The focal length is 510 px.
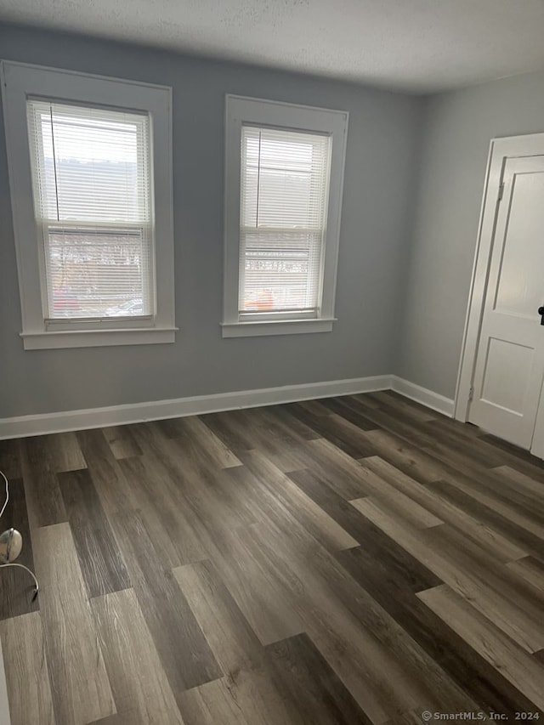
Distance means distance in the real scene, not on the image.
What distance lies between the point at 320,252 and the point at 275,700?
3.30m

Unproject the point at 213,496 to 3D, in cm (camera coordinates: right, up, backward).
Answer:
(-33, -76, -289)

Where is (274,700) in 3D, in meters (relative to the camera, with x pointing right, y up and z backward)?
(0.01, -1.10, -1.67)

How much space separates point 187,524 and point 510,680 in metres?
1.54

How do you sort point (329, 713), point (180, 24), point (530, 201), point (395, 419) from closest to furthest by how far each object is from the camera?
point (329, 713), point (180, 24), point (530, 201), point (395, 419)

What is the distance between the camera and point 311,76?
3842 mm

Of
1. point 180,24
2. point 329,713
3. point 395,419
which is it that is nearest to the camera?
point 329,713

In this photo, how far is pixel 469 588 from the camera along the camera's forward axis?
224cm

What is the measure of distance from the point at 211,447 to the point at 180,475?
439mm

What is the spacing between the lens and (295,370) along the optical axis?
443 centimetres

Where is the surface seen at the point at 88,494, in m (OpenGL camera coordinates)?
(-1.02, -0.73, -2.86)

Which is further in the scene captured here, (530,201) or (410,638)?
(530,201)

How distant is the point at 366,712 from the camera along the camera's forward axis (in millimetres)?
1642

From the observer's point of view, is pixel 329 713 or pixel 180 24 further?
pixel 180 24

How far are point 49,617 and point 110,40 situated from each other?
127 inches

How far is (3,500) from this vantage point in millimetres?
2766

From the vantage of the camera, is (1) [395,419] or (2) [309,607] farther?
(1) [395,419]

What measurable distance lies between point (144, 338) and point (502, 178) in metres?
2.84

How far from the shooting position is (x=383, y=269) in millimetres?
4586

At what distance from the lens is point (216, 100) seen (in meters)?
3.59

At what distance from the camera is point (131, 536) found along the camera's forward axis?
2.51m

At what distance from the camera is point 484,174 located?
3842mm

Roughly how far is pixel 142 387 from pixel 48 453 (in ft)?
2.71
